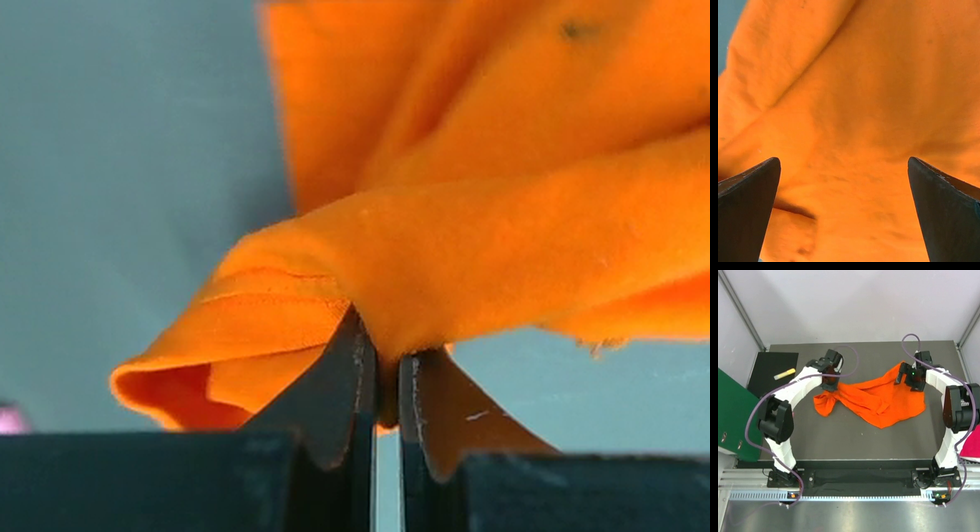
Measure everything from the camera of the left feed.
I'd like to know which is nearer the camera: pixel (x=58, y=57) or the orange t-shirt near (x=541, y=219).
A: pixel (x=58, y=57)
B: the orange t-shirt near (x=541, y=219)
B
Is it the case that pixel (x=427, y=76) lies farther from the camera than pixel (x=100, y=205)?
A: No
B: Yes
A
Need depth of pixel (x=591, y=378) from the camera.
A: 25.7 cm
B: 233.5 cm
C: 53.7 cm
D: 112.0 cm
A
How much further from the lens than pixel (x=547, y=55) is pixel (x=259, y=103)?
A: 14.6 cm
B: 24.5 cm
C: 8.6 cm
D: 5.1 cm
D
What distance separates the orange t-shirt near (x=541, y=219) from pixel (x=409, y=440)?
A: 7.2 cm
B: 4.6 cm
A
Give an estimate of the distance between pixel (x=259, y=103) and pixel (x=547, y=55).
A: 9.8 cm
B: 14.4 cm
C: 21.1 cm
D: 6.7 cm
A
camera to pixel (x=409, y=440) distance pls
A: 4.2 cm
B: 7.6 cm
B
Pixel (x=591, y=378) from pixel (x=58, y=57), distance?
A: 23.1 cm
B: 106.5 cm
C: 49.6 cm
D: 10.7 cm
A
